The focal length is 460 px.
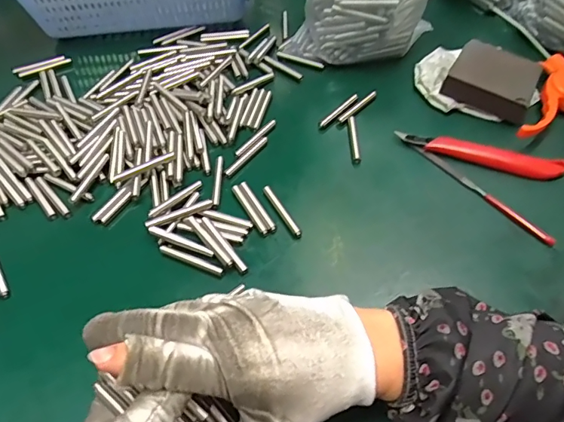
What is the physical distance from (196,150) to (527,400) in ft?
1.083

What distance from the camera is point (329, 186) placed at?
0.419m

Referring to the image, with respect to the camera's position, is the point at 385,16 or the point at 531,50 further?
the point at 531,50

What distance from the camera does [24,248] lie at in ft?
1.278

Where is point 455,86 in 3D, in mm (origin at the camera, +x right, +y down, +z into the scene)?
(173, -124, 455)

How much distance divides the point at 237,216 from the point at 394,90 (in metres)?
0.250

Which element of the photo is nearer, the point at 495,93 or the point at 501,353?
the point at 501,353

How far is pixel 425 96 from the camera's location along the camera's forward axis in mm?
483

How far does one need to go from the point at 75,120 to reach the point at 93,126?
0.021 metres

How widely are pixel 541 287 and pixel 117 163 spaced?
1.253 feet

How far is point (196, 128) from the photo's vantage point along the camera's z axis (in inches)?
17.82

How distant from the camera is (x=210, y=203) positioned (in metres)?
0.395

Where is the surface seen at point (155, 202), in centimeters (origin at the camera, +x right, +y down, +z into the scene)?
(-11.4, -0.8, 41.0)

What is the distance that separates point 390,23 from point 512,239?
245 mm

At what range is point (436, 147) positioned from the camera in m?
0.432

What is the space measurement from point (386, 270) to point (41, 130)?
36.3cm

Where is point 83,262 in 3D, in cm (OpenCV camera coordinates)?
(-16.9, 4.4, 38.8)

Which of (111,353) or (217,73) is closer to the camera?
(111,353)

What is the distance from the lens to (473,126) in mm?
469

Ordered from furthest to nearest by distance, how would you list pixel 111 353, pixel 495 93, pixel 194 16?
pixel 194 16 > pixel 495 93 > pixel 111 353

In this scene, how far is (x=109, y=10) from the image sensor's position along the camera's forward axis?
21.93 inches

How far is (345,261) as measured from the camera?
0.374 m

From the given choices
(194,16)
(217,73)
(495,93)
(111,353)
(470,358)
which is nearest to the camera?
(111,353)
